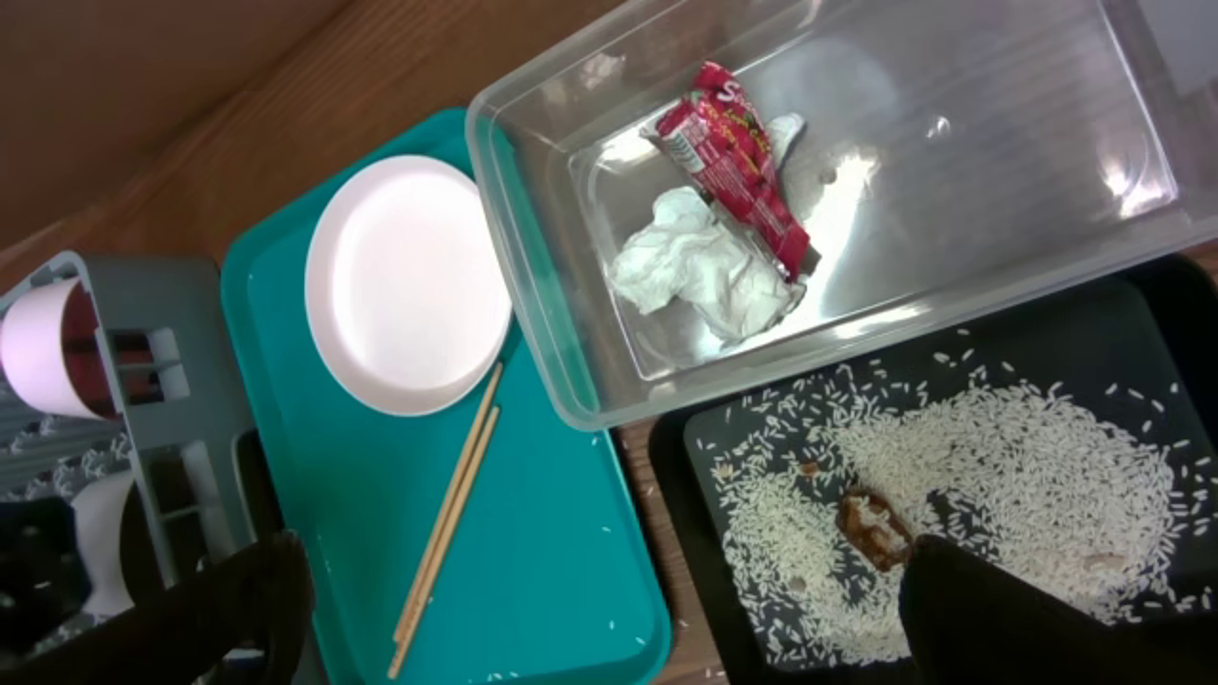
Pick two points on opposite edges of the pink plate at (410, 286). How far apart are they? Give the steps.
Physical span ≈ 18.7 cm
Edges: (367, 168), (438, 409)
Apparent span = √((438 - 367)² + (409 - 168)²) = 251 px
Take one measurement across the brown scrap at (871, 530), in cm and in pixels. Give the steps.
Physical span ≈ 2.9 cm
Edges: (855, 547), (893, 509)
Apparent span = √((893 - 855)² + (547 - 509)²) = 54 px
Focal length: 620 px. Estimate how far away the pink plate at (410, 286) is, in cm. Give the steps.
Distance = focal length · physical span / apparent span = 620 · 18.7 / 251 = 46.2 cm
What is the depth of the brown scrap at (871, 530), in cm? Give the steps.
Distance = focal length · physical span / apparent span = 620 · 2.9 / 54 = 33.3 cm
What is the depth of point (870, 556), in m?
0.328
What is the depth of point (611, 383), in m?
0.396
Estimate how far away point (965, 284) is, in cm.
32.2
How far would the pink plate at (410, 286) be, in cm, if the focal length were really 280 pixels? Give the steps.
Distance = focal length · physical span / apparent span = 280 · 18.7 / 251 = 20.9 cm
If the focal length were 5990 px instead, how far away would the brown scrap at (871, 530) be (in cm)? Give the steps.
Distance = focal length · physical span / apparent span = 5990 · 2.9 / 54 = 321.7 cm
